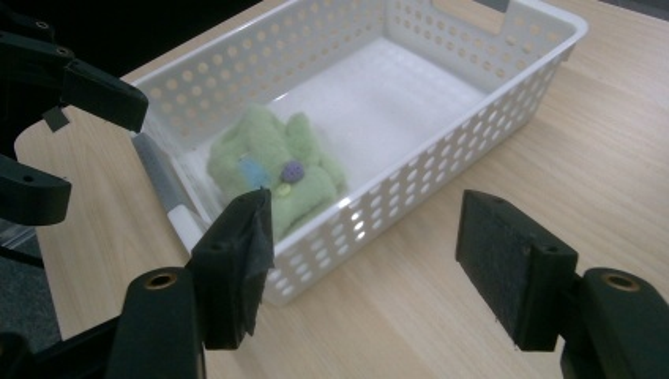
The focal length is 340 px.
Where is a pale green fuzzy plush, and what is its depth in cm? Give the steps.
Position in the image: (264, 142)
Endpoints: (229, 199), (315, 137)
Size in the image = √((315 - 229)² + (199 - 137)²) = 106 px
Physical size ≈ 8.1 cm
Distance from the camera = focal length · physical size / size in the image = 340 · 8.1 / 106 = 26.0 cm
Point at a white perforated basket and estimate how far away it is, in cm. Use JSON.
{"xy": [414, 87], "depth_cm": 33.6}
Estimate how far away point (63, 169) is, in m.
0.355
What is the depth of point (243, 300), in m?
0.072
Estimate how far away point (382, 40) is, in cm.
38.5
